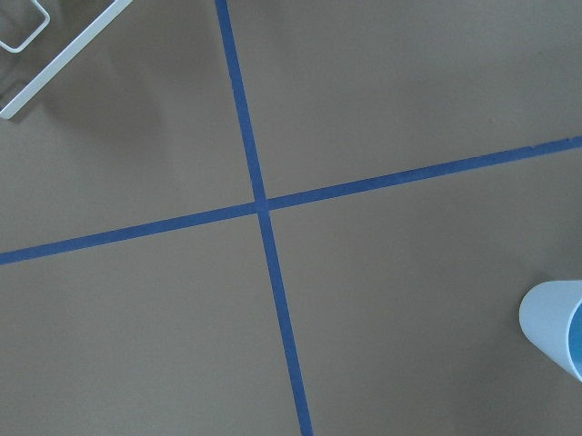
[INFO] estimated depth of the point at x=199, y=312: 36.3 cm
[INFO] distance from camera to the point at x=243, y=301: 36.2 cm
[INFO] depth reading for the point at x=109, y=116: 36.7 cm
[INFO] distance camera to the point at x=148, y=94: 36.6 cm
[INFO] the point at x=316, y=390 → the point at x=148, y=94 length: 29.3 cm
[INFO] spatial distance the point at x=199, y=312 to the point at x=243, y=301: 3.9 cm
